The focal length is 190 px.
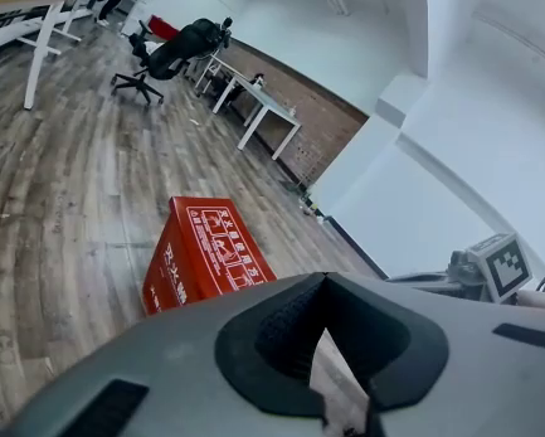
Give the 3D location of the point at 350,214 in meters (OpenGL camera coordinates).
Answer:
(0.972, 0.027, -2.279)

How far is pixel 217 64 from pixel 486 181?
15.554ft

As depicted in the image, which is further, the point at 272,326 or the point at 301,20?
the point at 301,20

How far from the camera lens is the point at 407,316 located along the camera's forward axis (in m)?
0.067

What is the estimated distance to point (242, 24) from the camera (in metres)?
3.668

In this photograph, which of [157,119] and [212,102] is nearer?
[157,119]

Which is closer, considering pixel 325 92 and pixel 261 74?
pixel 325 92

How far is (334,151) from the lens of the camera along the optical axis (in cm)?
238.6

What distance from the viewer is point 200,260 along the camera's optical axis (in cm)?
44.3

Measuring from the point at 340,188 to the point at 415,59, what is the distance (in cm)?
169.9

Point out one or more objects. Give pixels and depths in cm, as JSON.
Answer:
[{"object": "box", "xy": [200, 257], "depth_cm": 44.8}]

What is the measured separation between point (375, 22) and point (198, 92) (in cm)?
334.0

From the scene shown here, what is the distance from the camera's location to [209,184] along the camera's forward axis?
158.5 centimetres

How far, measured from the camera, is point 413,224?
179.7 centimetres

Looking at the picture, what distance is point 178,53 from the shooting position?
140.4 cm

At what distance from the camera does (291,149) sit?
2.839m

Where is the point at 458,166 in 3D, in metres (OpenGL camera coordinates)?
(1.892, 0.465, -1.324)

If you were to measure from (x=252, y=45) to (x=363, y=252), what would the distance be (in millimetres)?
4764
